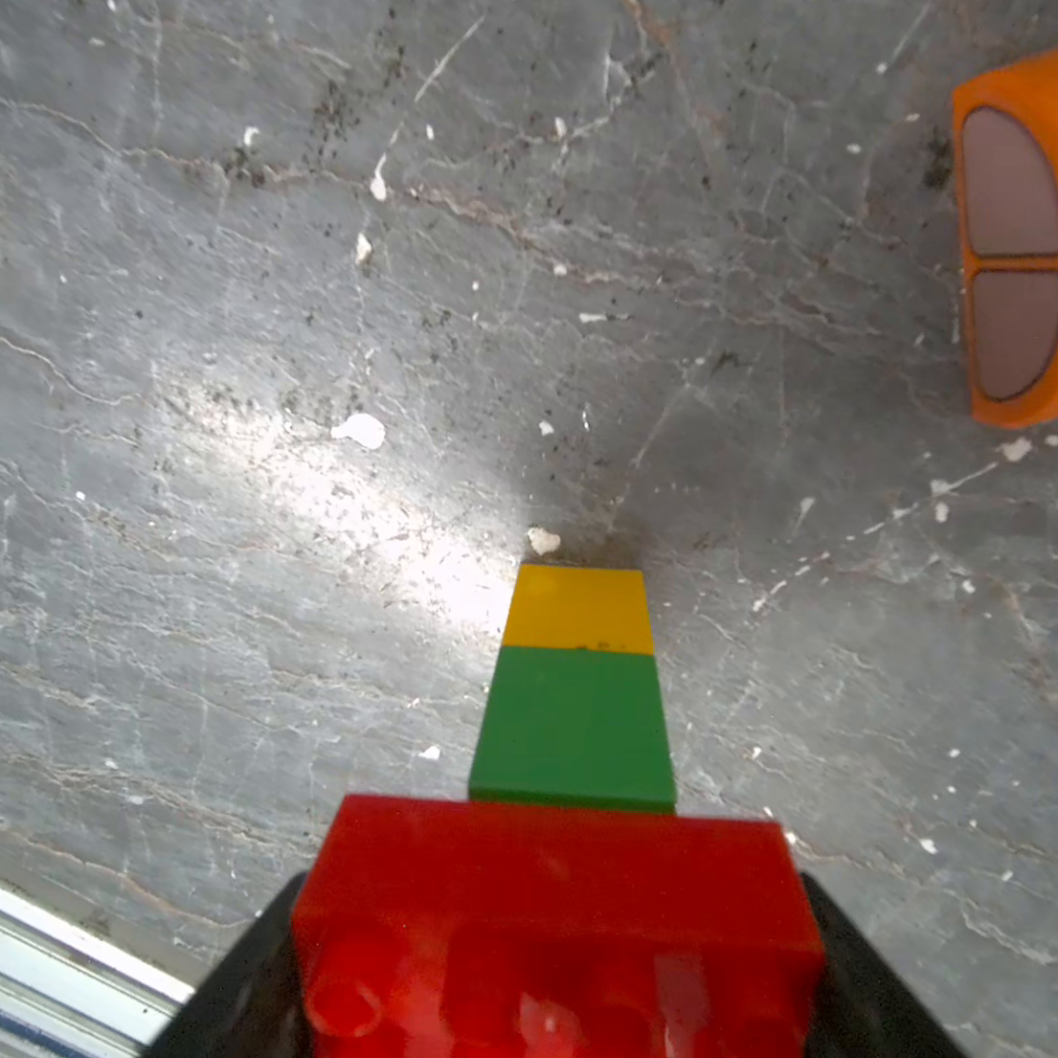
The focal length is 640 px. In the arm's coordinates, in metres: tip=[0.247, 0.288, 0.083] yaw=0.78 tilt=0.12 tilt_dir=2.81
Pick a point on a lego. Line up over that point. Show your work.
Lego: pixel (537, 956)
Where the gripper would land: (562, 904)
Gap right in the picture ≈ -0.003 m
Gap up in the picture ≈ 0.010 m, ignoring height (the point only appears below the landing spot because of the viewpoint)
Picture right, in the arm's axes = (cos(yaw), sin(yaw)) = (cos(0.78), sin(0.78)) = (0.711, 0.703)
Picture up, in the arm's axes = (-sin(yaw), cos(yaw)) = (-0.703, 0.711)
Move = gap right × picture right + gap up × picture up = -0.003 × (0.711, 0.703) + 0.010 × (-0.703, 0.711) = (-0.009, 0.005) m
New position = tip + move = (0.247, 0.288) + (-0.009, 0.005) = (0.238, 0.293) m
Distance to move = √((-0.009)² + 0.005²) = 0.010 m
Lined up before moving (within 0.02 m)? 0.010 < 0.02, so yes
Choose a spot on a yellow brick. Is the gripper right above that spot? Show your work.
Yellow brick: pixel (575, 604)
Where the gripper would land: (562, 904)
Gap right in the picture ≈ -0.001 m
Gap up in the picture ≈ 0.016 m
Picture right, in the arm's axes = (cos(yaw), sin(yaw)) = (cos(0.78), sin(0.78)) = (0.711, 0.703)
Picture up, in the arm's axes = (-sin(yaw), cos(yaw)) = (-0.703, 0.711)
Move = gap right × picture right + gap up × picture up = -0.001 × (0.711, 0.703) + 0.016 × (-0.703, 0.711) = (-0.012, 0.011) m
New position = tip + move = (0.247, 0.288) + (-0.012, 0.011) = (0.235, 0.299) m
Distance to move = √((-0.012)² + 0.011²) = 0.016 m
Lined up (within 0.02 m)? 0.016 < 0.02, so yes
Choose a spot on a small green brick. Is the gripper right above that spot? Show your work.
Small green brick: pixel (575, 732)
Where the gripper would land: (562, 904)
Gap right in the picture ≈ 0.001 m
Gap up in the picture ≈ 0.013 m
Picture right, in the arm's axes = (cos(yaw), sin(yaw)) = (cos(0.78), sin(0.78)) = (0.711, 0.703)
Picture up, in the arm's axes = (-sin(yaw), cos(yaw)) = (-0.703, 0.711)
Move = gap right × picture right + gap up × picture up = 0.001 × (0.711, 0.703) + 0.013 × (-0.703, 0.711) = (-0.008, 0.010) m
New position = tip + move = (0.247, 0.288) + (-0.008, 0.010) = (0.239, 0.298) m
Distance to move = √((-0.008)² + 0.010²) = 0.013 m
Lined up (within 0.02 m)? 0.013 < 0.02, so yes
